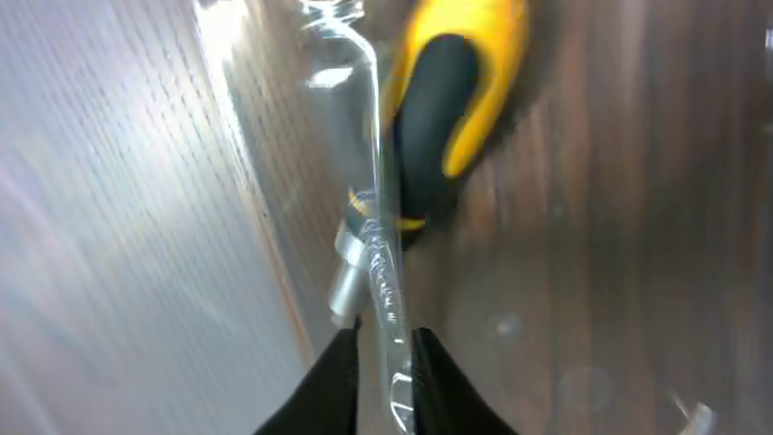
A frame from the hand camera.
Aiming the tool tip at the yellow-and-black screwdriver @ x=460, y=54 without moving forward requires 1.9 centimetres right and 6.7 centimetres up.
